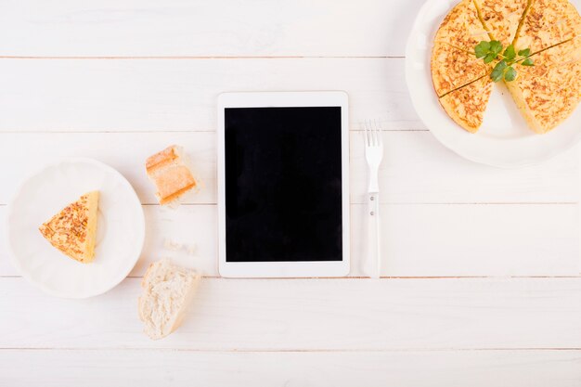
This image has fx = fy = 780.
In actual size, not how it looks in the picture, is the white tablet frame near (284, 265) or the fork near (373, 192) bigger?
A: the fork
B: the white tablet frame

B

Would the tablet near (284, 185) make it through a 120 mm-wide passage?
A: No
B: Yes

A

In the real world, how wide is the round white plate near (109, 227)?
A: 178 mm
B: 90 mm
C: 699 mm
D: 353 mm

A

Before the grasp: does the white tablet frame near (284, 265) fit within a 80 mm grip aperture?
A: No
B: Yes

A

